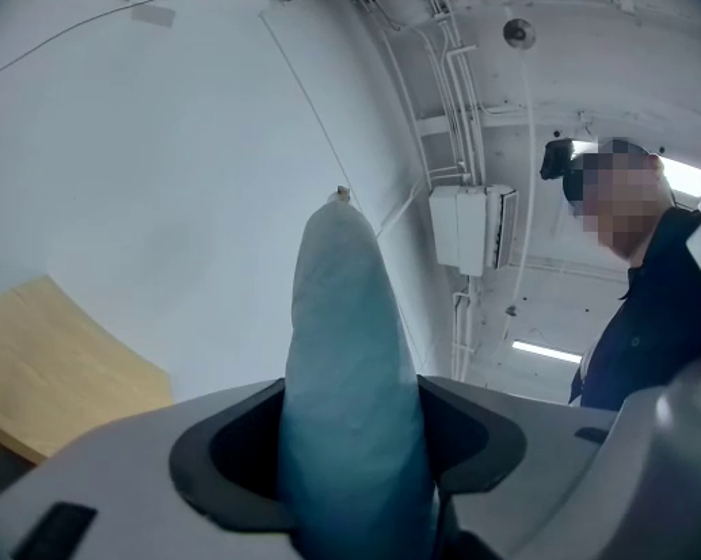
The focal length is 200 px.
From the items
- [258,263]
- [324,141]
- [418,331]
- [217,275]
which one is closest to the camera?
[217,275]

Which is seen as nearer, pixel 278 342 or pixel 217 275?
pixel 217 275

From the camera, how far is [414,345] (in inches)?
97.63

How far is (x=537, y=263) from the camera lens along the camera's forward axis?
188.8 cm

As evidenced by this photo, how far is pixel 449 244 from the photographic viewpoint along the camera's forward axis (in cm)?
195.6

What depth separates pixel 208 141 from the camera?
0.615 metres

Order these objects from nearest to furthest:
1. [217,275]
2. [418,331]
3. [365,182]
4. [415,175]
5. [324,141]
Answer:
[217,275] → [324,141] → [365,182] → [415,175] → [418,331]

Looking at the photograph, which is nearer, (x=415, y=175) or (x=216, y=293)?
(x=216, y=293)

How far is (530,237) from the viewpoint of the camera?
1.787 m

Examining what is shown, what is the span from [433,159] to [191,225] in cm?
195.5

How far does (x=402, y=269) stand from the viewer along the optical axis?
1.911 metres

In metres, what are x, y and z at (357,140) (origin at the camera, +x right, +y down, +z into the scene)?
(0.048, -0.926, 1.203)

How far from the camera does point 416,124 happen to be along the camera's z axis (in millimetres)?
1482

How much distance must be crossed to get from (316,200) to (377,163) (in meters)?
0.663

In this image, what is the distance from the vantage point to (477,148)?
1.353 metres

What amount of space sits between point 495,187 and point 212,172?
195.4 centimetres

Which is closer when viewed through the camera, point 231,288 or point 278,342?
point 231,288

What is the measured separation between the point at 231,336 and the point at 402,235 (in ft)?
5.127

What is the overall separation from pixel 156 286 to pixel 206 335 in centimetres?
28.7

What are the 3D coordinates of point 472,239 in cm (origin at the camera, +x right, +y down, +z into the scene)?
(115.3, -38.2, 176.2)

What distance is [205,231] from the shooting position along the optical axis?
2.281ft

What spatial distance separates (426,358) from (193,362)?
3063 mm

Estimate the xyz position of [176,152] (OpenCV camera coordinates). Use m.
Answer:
(-0.636, -0.469, 0.541)
